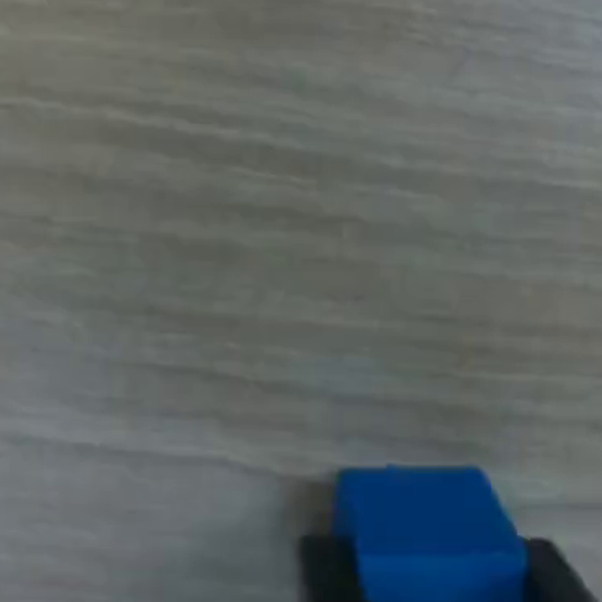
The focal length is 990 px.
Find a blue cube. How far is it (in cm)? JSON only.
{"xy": [442, 557], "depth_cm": 14.2}
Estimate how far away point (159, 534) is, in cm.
17.3
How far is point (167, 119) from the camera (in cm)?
15.3
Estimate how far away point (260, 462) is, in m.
0.17
